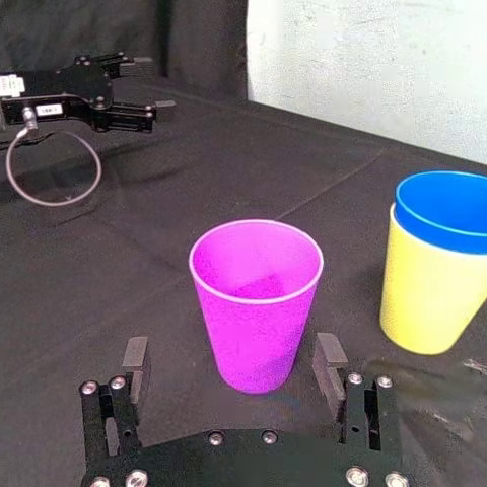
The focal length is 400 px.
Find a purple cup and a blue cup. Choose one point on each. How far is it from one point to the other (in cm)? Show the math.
Purple cup: at (256, 269), depth: about 23.2 cm
Blue cup: at (461, 212), depth: about 22.9 cm
Gap in the image plane: about 12.3 cm
Depth gap = 23.2 - 22.9 = 0.3 cm
Distance = sqrt(gap in the image plane^2 + depth gap^2) = sqrt(12.3^2 + 0.3^2) = 12.3 cm
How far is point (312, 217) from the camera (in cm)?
36.7
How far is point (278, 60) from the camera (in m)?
0.91
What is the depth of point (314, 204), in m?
0.39
